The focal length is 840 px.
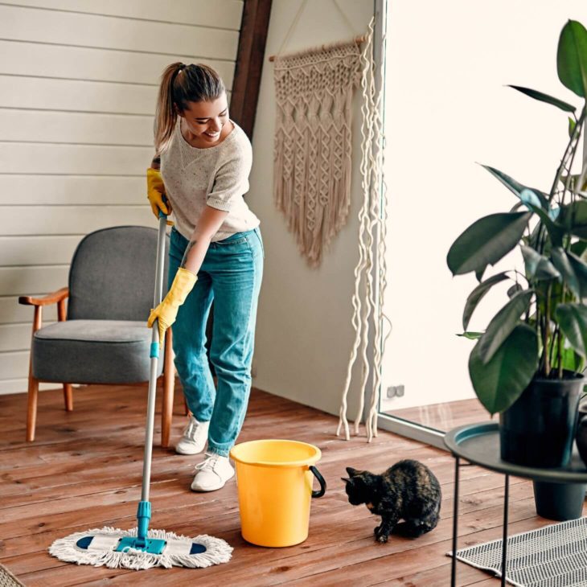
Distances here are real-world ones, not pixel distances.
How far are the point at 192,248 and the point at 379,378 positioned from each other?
1.17m

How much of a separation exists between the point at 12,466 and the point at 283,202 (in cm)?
167

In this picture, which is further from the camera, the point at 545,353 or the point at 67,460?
the point at 67,460

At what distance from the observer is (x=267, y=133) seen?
396 cm

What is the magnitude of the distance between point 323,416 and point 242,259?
46.8 inches

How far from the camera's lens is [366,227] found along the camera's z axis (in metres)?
3.35

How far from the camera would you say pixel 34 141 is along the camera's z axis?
354 centimetres

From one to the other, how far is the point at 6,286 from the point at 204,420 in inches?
49.6

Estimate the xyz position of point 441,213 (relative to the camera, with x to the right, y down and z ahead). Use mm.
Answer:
(560, -304, 3182)

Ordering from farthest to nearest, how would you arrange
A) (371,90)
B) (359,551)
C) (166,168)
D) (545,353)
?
1. (371,90)
2. (166,168)
3. (359,551)
4. (545,353)

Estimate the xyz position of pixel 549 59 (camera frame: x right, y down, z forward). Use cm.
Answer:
(83, -76, 273)

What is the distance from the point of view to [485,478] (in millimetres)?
2795

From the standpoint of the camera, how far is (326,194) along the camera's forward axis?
3.56 m

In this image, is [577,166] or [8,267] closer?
[577,166]

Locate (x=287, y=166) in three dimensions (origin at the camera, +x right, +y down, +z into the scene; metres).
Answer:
(-0.03, -0.57, 3.76)

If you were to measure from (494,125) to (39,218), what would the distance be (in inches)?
78.2

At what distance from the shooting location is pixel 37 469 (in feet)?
9.23

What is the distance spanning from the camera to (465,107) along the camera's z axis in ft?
9.88

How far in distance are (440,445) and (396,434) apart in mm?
235

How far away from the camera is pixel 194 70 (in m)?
2.28

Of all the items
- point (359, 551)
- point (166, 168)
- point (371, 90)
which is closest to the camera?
point (359, 551)

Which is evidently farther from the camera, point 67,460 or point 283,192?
point 283,192

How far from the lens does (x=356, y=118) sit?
3395mm
